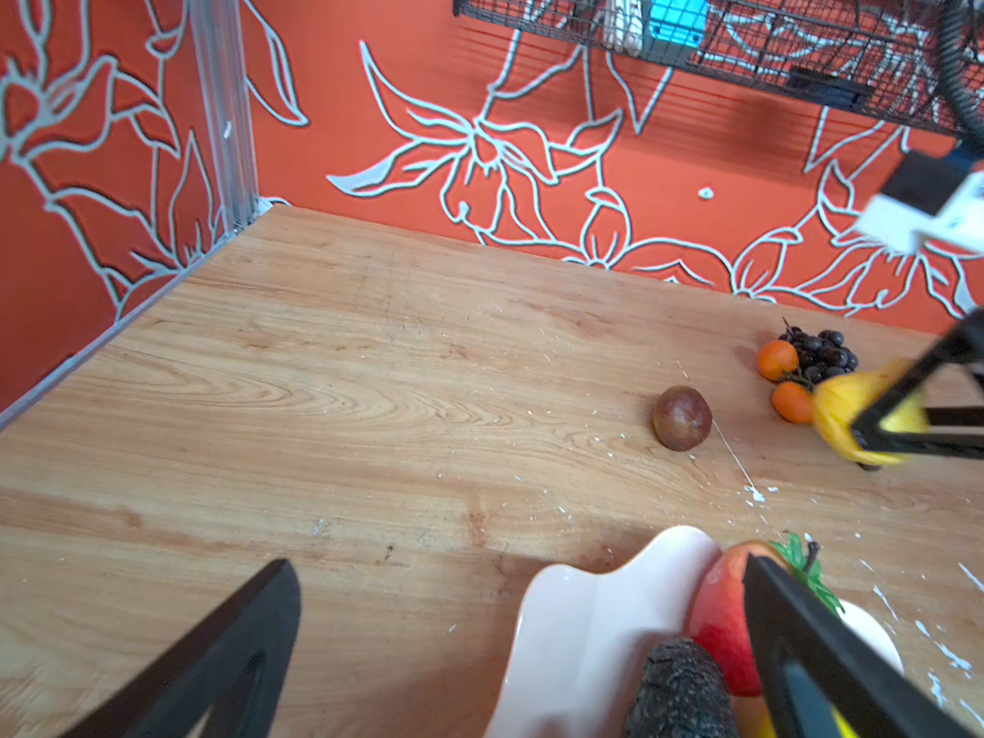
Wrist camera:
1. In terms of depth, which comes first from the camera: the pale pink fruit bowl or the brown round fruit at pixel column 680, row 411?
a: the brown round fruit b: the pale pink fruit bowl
b: the pale pink fruit bowl
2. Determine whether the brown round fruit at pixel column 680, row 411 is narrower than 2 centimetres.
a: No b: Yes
a: No
